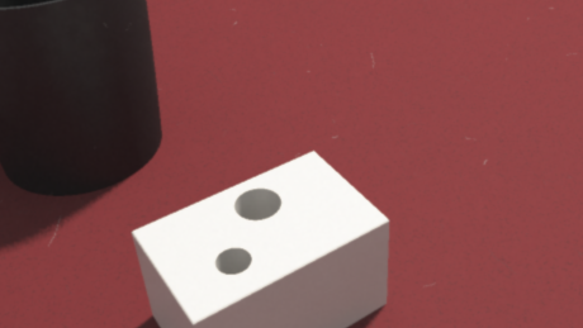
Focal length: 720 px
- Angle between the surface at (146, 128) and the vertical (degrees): 4
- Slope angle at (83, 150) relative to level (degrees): 86
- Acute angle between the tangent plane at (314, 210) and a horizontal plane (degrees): 0
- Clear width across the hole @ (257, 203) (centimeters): 1.8
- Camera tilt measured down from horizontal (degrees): 40
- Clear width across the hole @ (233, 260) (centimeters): 1.3
